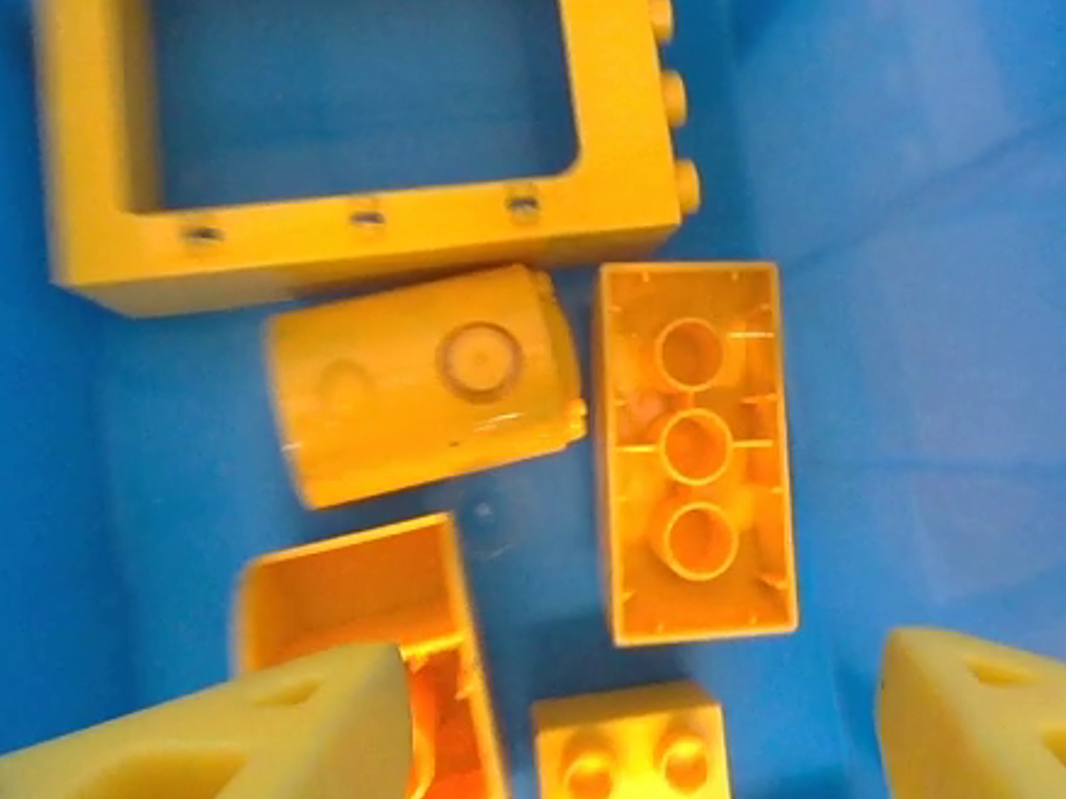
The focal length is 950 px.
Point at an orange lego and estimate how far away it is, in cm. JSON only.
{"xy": [690, 382], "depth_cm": 16.7}
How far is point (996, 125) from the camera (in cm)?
11.1
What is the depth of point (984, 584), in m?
0.125
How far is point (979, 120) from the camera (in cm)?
11.4
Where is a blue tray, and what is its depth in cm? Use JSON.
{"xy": [950, 52], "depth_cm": 11.9}
